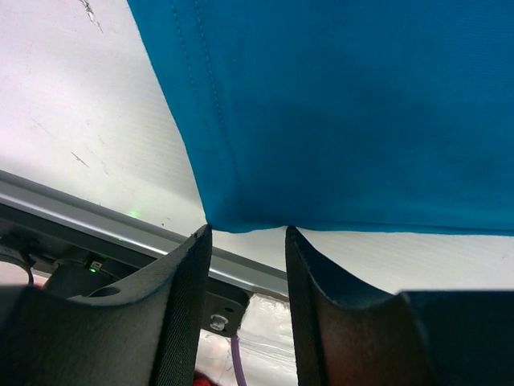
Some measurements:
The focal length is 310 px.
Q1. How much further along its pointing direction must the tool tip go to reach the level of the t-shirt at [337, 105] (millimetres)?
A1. 7 mm from the fingertips.

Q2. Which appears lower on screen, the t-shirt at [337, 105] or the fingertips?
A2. In the picture, the fingertips appear lower than the t-shirt at [337, 105].

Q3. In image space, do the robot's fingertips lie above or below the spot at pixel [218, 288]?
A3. In the 2D image, the robot's fingertips are above the spot at pixel [218, 288].

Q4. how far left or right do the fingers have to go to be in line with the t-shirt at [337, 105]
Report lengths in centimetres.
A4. 3.2 cm to the right, more or less.

